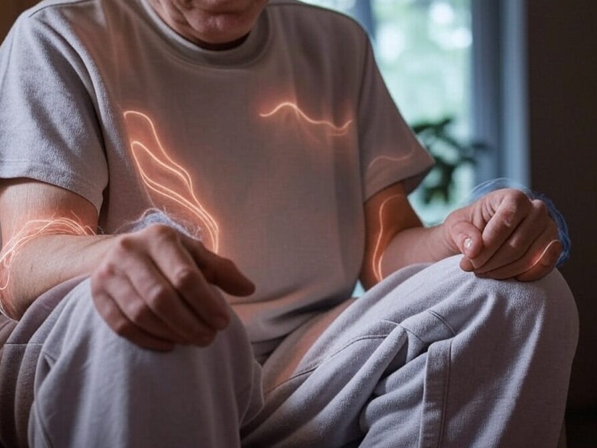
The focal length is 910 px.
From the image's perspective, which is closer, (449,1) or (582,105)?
(582,105)

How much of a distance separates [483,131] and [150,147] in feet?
5.24

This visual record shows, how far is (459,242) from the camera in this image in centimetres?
101

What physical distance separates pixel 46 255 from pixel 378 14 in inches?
71.8

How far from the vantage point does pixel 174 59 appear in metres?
1.18

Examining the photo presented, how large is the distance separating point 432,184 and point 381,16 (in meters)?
0.50

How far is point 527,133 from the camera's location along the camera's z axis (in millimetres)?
2182

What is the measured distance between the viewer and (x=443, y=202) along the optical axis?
2458 mm

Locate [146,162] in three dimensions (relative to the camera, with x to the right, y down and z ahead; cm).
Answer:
(-19, -8, 113)

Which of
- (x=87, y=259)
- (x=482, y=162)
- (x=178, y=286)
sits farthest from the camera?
(x=482, y=162)

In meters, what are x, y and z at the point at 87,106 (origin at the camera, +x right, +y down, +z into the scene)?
(-0.25, -0.14, 1.09)

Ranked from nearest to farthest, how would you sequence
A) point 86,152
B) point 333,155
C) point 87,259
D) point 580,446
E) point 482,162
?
point 87,259 < point 86,152 < point 333,155 < point 580,446 < point 482,162

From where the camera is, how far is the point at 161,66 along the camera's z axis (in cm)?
118

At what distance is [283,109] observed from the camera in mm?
1256

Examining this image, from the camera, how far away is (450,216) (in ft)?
3.73

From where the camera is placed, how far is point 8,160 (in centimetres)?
102

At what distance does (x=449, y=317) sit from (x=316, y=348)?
177mm

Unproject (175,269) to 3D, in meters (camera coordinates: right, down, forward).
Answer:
(-0.09, 0.03, 0.66)

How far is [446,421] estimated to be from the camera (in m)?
0.90

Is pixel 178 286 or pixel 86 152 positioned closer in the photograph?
pixel 178 286

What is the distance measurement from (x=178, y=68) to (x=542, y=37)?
48.8 inches

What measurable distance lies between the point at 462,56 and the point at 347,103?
1362mm

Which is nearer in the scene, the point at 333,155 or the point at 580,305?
the point at 333,155
